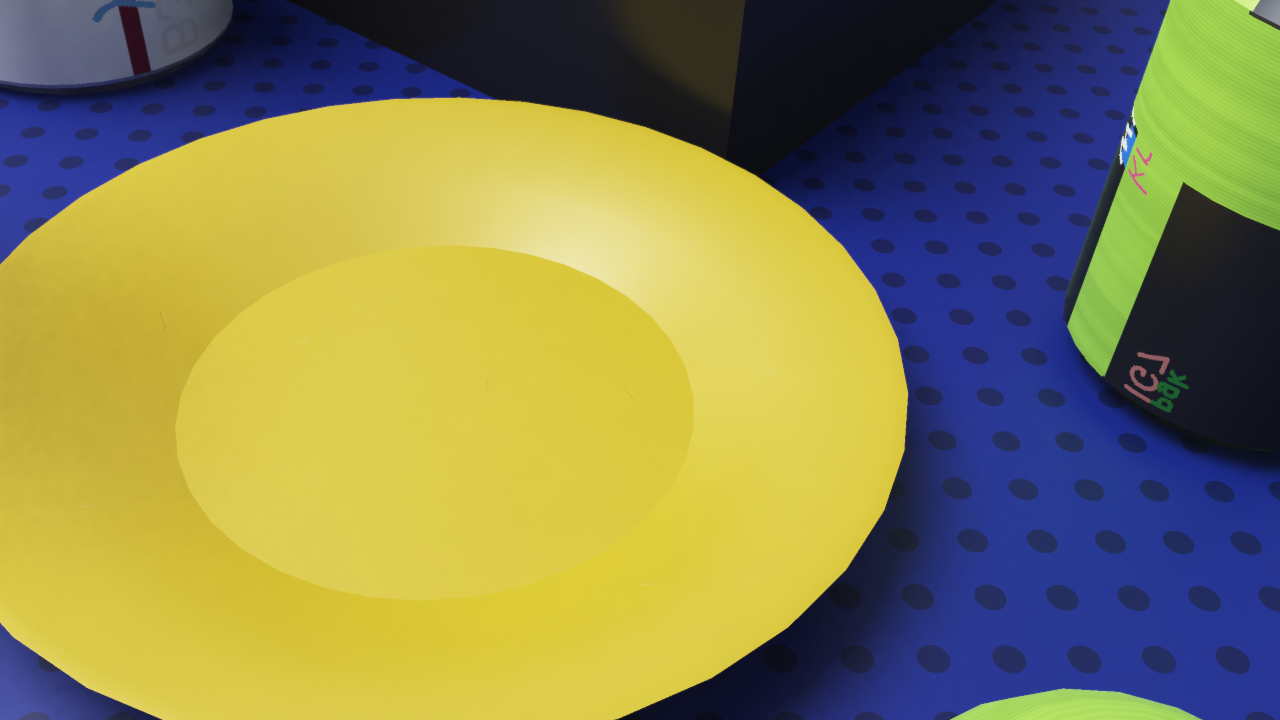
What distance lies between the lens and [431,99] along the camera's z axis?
11.26 inches

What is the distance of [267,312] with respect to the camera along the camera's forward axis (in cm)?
25.0

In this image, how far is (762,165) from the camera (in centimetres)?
30.3

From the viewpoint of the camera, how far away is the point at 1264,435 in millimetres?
232

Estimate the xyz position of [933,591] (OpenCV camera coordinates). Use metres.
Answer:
(0.049, 0.039, 0.212)

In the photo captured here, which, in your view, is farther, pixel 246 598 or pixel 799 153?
pixel 799 153

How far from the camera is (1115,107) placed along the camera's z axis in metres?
0.340

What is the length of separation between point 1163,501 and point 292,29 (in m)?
0.250

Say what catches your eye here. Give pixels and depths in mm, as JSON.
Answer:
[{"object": "plate", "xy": [432, 419], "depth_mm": 230}]

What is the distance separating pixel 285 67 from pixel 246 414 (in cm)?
13.5

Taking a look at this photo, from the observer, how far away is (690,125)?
287 mm

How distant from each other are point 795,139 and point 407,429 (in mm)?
134

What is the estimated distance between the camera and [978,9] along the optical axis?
375 millimetres

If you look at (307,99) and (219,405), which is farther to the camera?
(307,99)

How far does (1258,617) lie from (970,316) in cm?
8.4

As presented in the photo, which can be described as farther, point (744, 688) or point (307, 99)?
point (307, 99)

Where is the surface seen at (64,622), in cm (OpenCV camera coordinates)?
(-8.0, 3.7, 17.7)

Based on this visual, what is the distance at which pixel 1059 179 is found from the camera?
0.312 m
